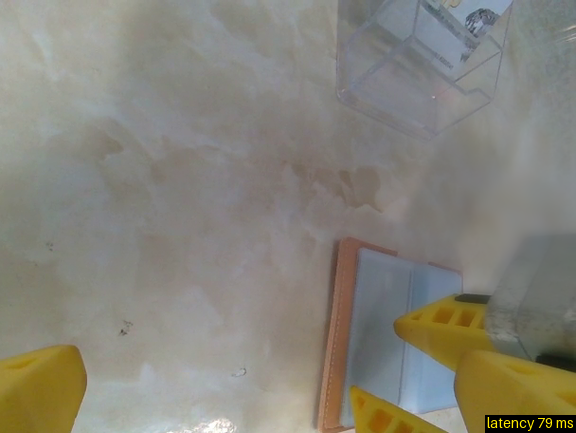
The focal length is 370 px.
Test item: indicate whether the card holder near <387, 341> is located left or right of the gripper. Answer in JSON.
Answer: {"value": "right"}
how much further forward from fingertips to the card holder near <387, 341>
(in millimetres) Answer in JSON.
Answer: {"value_mm": 101}
